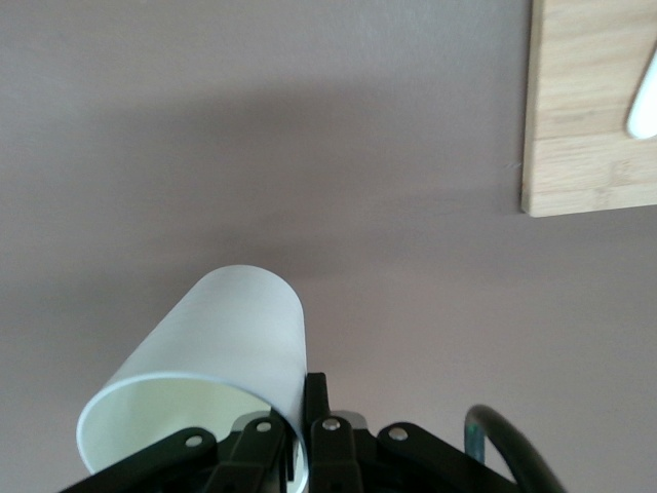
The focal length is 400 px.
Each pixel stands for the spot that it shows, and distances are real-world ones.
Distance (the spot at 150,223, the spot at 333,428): 25 cm
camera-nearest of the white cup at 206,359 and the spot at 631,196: The white cup at 206,359
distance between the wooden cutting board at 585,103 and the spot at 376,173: 14 cm
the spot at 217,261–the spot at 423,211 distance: 17 cm
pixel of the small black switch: Not in the image
